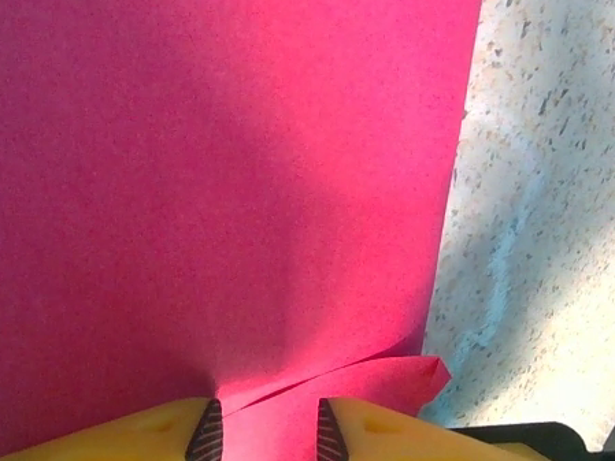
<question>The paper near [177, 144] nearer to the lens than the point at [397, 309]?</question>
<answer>yes</answer>
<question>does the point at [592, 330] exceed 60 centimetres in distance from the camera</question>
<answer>no</answer>
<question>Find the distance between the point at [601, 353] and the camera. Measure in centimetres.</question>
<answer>roughly 27.7 centimetres</answer>
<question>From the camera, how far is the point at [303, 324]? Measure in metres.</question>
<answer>roughly 0.100 metres</answer>
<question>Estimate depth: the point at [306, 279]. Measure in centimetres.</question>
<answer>roughly 9.5 centimetres</answer>
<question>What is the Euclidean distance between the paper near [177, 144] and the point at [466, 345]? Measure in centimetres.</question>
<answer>roughly 11.7 centimetres</answer>
